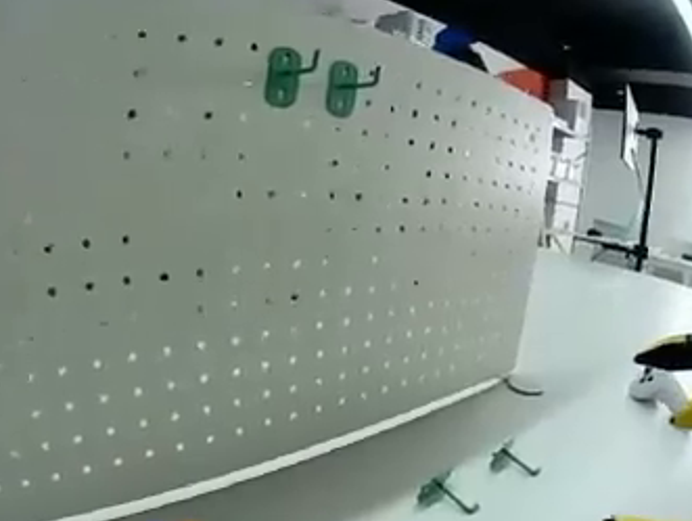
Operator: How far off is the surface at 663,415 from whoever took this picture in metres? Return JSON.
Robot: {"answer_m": 0.448}
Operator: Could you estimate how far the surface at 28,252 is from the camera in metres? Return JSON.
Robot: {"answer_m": 0.218}
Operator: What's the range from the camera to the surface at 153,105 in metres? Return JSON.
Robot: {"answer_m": 0.249}
